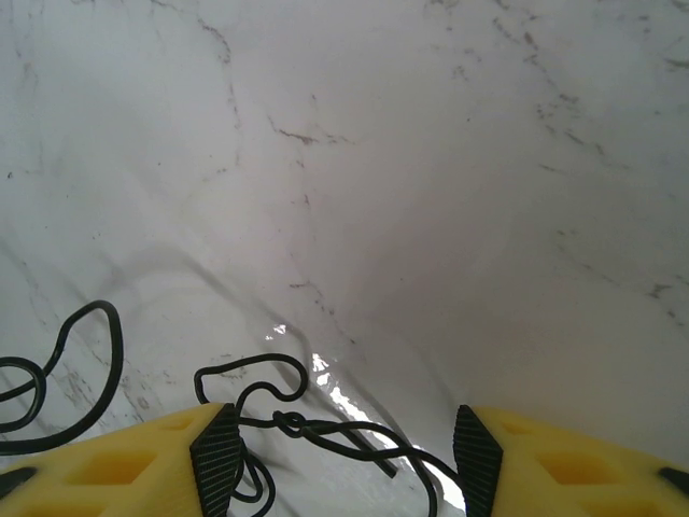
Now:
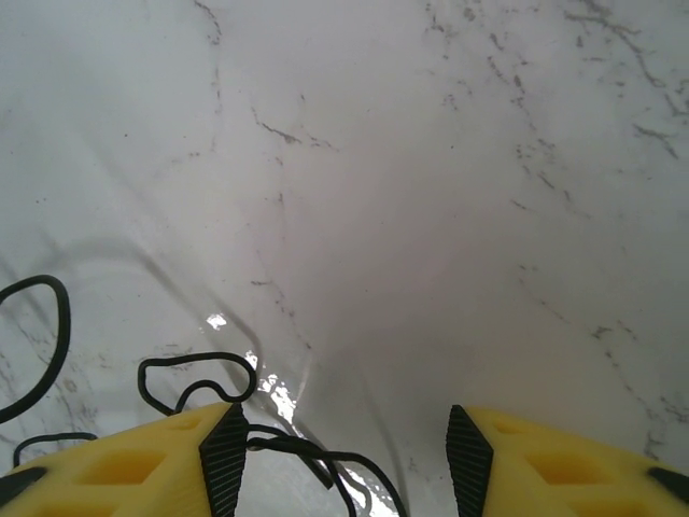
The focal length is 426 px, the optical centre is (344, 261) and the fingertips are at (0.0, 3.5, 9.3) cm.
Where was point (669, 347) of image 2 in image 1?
out of view
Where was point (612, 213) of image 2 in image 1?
[653, 160]
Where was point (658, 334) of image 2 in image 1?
out of view
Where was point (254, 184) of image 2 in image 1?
[280, 190]
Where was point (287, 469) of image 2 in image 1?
[348, 465]
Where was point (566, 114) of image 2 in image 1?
[587, 63]
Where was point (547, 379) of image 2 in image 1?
[604, 348]
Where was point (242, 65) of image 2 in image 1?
[253, 77]
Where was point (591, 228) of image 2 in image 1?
[631, 180]
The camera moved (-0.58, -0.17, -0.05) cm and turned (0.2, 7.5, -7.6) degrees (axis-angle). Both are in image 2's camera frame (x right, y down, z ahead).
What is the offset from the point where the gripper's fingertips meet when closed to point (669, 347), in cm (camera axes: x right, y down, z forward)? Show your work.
In image 1: out of view, so can't triangulate
Estimated depth ≈ 8.2 cm
Right of the camera = (x − centre x) × depth ÷ focal length = (669 − 344) × 8.2 ÷ 426 = 6.3 cm
Down from the camera = (y − centre y) × depth ÷ focal length = (347 − 261) × 8.2 ÷ 426 = 1.7 cm
Offset = (right, down, depth) − fingertips = (6.3, 1.7, 8.2) − (0.0, 3.5, 9.3) = (6.3, -1.8, -1.1) cm
Would the fingertips close on that exact spot? no
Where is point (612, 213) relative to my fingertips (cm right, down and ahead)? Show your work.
In image 1: (653, 160)
Lens distortion: small
With the camera's turn undone = (653, 160) rotated by (-0.2, -7.5, 7.6) degrees = (584, 205)
Shift in x = 584 − 612 = -28 px
Pixels from centre = 584 − 344 = 240 px
Depth = (focal length × move right − pixels from centre × move ahead) ÷ shift = (426 × (-0.58) − 240 × (-0.05)) ÷ (-28) = (-247.08 − (-12)) ÷ (-28) = -235.08 ÷ (-28) = 8.4 cm
Right of the camera = (x − centre x) × depth ÷ focal length = (612 − 344) × 8.4 ÷ 426 = 5.3 cm
Down from the camera = (y − centre y) × depth ÷ focal length = (213 − 261) × 8.4 ÷ 426 = -0.9 cm
Offset = (right, down, depth) − fingertips = (5.3, -0.9, 8.4) − (0.0, 3.5, 9.3) = (5.3, -4.4, -0.9) cm
Would the fingertips close on that exact spot? no
